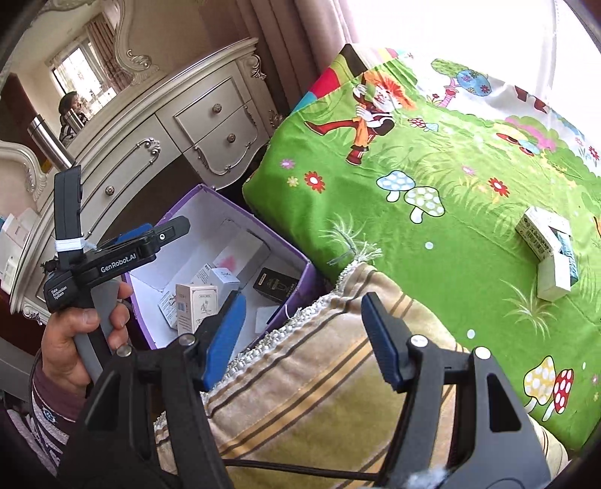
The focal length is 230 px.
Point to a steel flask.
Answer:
(45, 142)

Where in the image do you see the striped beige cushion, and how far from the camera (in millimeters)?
(319, 395), 125 millimeters

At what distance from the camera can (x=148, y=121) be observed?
1.435ft

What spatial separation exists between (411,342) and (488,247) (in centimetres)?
23.4

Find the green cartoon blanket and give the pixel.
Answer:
(376, 225)

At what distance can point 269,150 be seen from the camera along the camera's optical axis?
35.0cm

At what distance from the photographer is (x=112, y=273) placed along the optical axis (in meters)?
0.127

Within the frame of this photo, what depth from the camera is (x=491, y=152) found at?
291 millimetres

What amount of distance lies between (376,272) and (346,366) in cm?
9.4

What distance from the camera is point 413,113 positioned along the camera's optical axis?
0.390 metres

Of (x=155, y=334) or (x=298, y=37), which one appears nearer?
(x=155, y=334)

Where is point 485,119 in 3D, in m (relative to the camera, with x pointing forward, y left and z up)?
(0.345, -0.399, 0.252)

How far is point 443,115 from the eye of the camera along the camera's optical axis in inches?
14.67

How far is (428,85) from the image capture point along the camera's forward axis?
41.9cm

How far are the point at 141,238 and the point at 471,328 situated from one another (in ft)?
1.010

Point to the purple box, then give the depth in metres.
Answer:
[223, 202], 0.389 metres

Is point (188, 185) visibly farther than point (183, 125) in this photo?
Yes

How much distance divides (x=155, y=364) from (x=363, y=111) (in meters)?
0.456

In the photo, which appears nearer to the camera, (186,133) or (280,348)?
(280,348)

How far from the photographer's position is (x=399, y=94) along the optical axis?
1.321 feet

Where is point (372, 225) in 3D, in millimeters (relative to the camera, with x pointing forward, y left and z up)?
(271, -83, 9)
